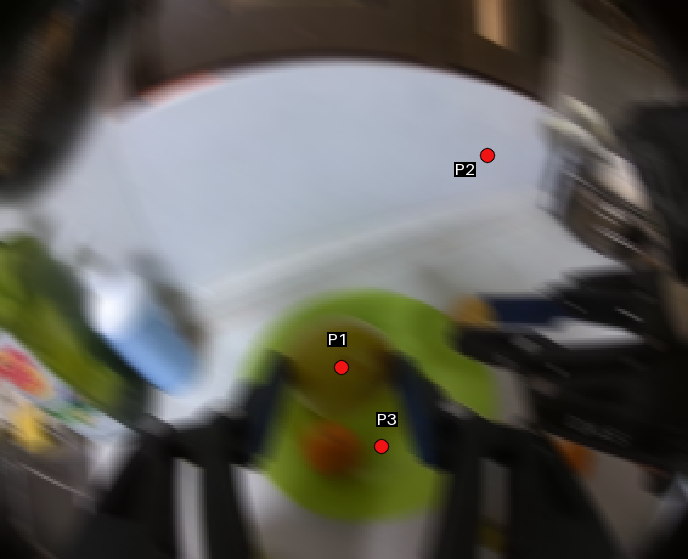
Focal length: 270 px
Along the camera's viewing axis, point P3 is 184 mm out.
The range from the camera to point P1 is 97 mm.
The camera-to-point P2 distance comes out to 311 mm.
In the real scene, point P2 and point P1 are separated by 383 mm, point to point.
